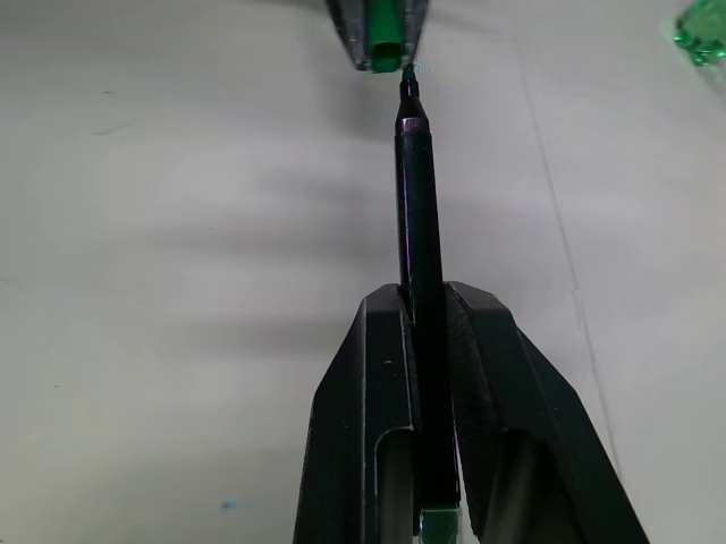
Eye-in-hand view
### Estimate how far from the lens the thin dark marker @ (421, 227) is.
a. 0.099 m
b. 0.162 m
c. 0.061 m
a

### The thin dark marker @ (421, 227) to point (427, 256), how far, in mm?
7 mm

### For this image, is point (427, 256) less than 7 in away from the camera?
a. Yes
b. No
a

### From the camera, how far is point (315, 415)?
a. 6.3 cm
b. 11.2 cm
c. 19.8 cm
a

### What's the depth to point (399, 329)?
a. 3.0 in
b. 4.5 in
a

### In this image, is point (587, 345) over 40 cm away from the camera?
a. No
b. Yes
a

